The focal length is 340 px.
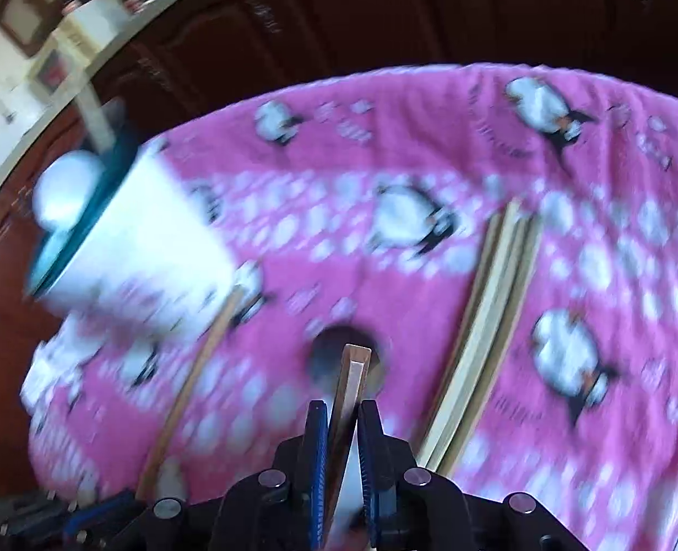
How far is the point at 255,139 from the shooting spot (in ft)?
0.850

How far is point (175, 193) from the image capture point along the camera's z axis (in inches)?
7.26

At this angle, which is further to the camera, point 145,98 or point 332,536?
point 145,98

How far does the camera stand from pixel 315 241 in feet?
0.704

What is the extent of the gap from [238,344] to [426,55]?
0.754m

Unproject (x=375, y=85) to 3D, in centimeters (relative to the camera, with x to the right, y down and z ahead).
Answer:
(2.4, -13.1, 20.5)

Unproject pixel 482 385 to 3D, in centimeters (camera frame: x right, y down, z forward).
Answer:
(6.1, 4.5, 12.9)

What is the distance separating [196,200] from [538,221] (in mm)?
276

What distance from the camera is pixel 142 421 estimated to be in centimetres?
19.4

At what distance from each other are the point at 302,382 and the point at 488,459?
0.098 meters

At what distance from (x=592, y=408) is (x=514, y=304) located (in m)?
0.060

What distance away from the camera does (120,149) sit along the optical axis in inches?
5.49

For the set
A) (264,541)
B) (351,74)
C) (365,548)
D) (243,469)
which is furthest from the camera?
(351,74)

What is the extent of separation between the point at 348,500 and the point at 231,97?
1.014 m

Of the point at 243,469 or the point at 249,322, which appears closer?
the point at 243,469

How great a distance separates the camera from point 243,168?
0.268m

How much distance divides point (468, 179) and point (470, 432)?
0.137m

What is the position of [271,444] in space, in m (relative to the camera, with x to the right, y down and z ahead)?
(-0.034, 0.084, 0.153)

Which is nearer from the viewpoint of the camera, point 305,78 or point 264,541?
point 264,541

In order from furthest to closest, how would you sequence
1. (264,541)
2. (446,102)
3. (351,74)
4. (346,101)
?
(351,74), (346,101), (446,102), (264,541)

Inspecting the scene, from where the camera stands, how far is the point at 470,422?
0.122 m

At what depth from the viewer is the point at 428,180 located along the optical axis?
0.644 feet

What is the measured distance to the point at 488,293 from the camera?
148 millimetres
